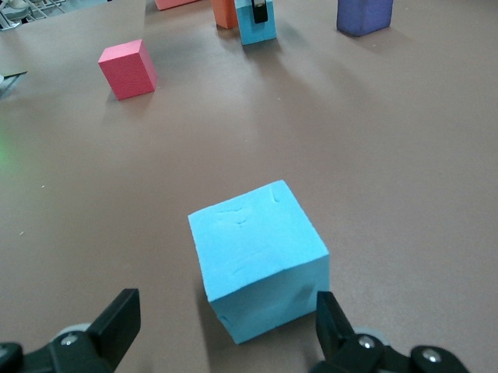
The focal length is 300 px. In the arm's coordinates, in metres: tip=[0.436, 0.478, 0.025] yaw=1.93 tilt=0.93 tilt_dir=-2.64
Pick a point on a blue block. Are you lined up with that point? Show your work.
Blue block: pixel (360, 17)
Where the gripper would land, going straight down: (231, 297)
Offset right in the image ≈ 0.179 m
Offset up in the image ≈ 0.402 m
Image right, in the arm's axes = (cos(yaw), sin(yaw)) = (cos(1.93), sin(1.93)) = (-0.352, 0.936)
Image up, in the arm's axes = (-sin(yaw), cos(yaw)) = (-0.936, -0.352)
Move = offset right · image right + offset up · image up = 0.179 · (-0.352, 0.936) + 0.402 · (-0.936, -0.352) = (-0.439, 0.026) m
Goal = tip + move = (0.436, 0.478) + (-0.439, 0.026) = (-0.003, 0.504) m
Distance to move = √((-0.439)² + 0.026²) = 0.440 m
Lined up (within 0.02 m)? 0.440 ≥ 0.02, so no
